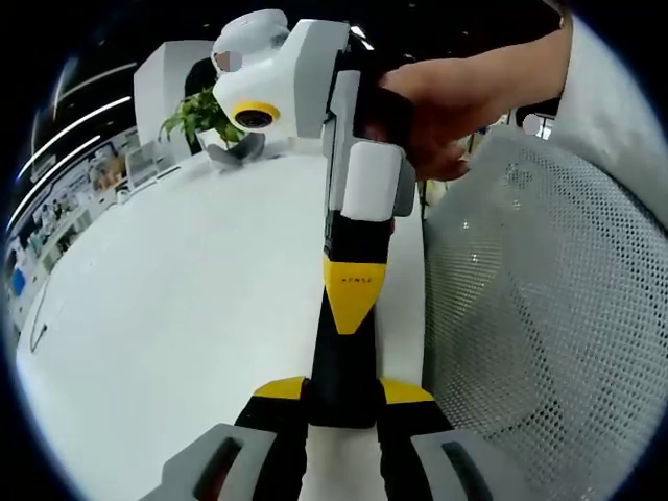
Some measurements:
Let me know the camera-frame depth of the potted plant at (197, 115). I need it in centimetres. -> That's 39.7 cm.
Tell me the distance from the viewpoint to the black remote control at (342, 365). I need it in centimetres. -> Looks like 12.3 cm.
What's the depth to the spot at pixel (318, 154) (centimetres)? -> The depth is 52.4 cm.
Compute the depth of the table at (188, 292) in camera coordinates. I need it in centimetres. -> Maybe 18.0 cm.
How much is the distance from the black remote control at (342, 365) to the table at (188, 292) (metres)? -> Around 0.169 m, point to point.
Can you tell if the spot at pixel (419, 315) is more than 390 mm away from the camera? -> no
